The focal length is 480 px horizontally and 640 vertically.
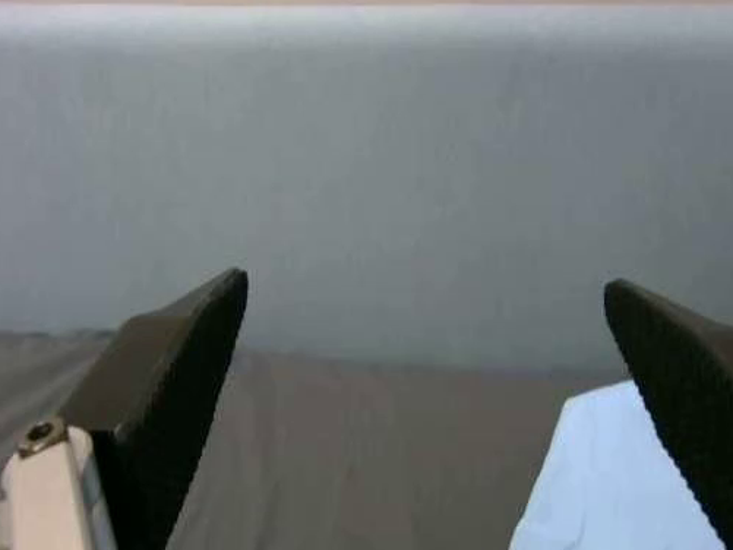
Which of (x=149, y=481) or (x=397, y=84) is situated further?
(x=397, y=84)

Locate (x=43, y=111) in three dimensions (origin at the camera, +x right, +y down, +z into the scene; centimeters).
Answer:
(-45.5, -17.2, 68.8)

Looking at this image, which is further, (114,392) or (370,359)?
(370,359)

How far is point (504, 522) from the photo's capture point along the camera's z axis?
0.406m

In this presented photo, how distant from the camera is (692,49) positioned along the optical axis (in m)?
0.573

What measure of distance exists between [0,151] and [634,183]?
89.3 centimetres

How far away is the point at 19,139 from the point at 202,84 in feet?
0.942

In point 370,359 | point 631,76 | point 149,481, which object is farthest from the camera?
point 370,359

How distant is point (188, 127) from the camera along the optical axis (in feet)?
2.204

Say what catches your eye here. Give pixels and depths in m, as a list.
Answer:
- garment (607,525): 0.335 m

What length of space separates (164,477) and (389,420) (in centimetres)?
44.4

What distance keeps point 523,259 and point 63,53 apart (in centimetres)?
66.4

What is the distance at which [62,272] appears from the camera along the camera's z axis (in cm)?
75.9

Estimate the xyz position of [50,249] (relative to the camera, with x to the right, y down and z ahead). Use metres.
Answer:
(-0.488, -0.029, 0.749)

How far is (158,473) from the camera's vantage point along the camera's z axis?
0.087 meters

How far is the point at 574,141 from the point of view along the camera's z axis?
2.012 feet

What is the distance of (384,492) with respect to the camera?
1.444 ft

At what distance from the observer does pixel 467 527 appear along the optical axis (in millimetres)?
404
